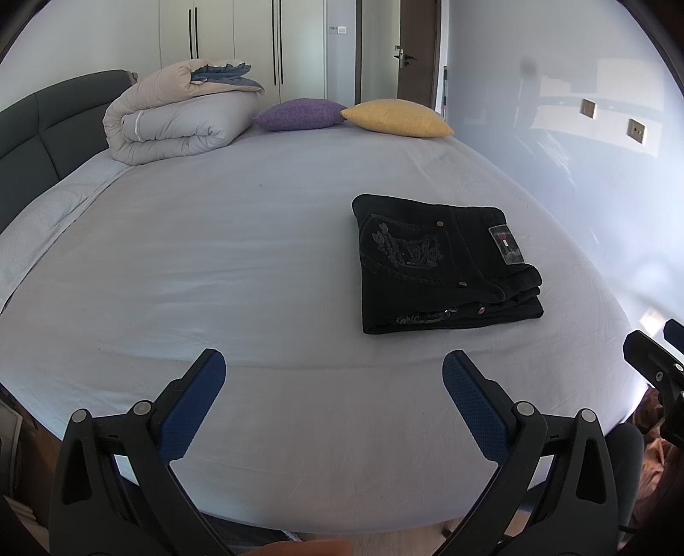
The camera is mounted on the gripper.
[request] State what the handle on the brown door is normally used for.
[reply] Opening and closing the door
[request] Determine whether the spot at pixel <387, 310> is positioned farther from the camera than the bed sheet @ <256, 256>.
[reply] no
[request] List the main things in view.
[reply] There is a folded black denim garment, a purple cushion, a yellow cushion, a rolled-up duvet with blue fabric on top, and a dark grey headboard.
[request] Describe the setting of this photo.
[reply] It is a bedroom, with things resting on a large bed covered by a pale sheet.
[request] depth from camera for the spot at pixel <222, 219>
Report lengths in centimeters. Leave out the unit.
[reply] 41.9
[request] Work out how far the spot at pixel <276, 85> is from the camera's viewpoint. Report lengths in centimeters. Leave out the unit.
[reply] 199.0
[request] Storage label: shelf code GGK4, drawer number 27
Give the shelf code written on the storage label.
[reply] The shelf code is GGK4.
